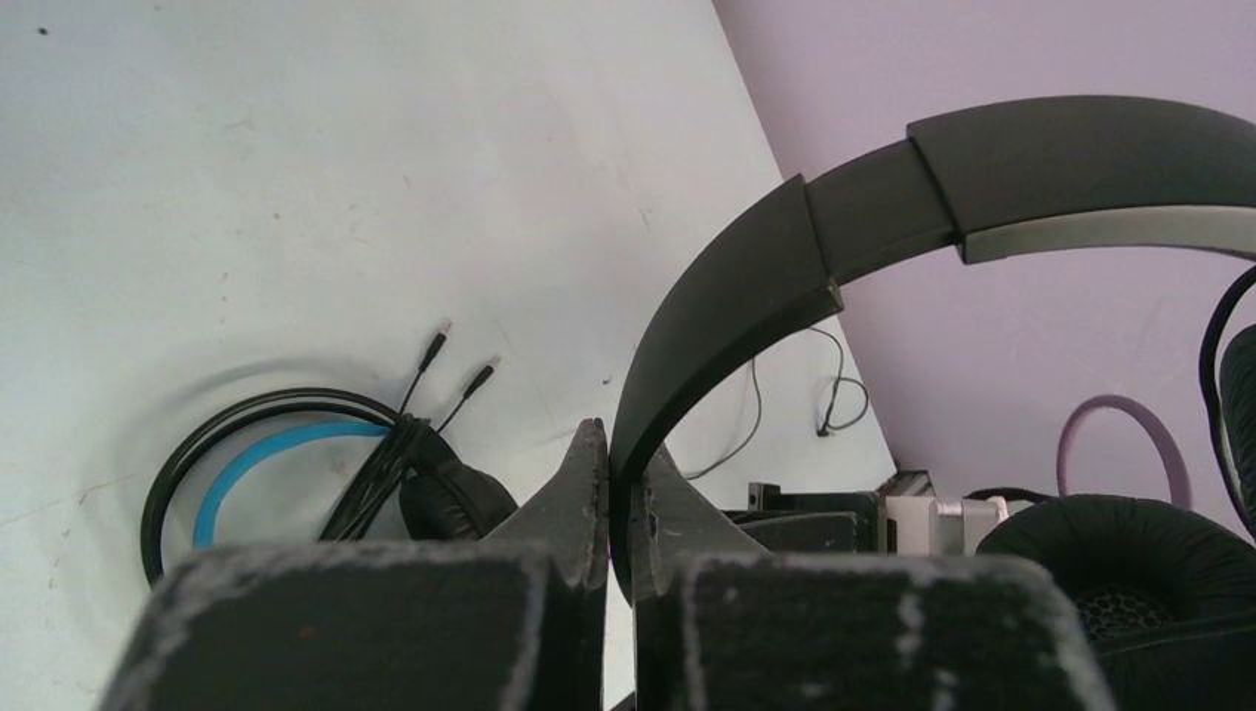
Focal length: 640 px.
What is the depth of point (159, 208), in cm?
41.6
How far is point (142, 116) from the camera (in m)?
0.422
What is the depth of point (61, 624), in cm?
34.9
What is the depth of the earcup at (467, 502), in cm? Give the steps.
Real size: about 7.3 cm
Edges: (403, 516), (508, 494)
Apparent size = sqrt((508 - 403)^2 + (516 - 494)^2) = 107 px
Depth = focal length * real size / apparent size = 640 * 7.3 / 107 = 43.7 cm
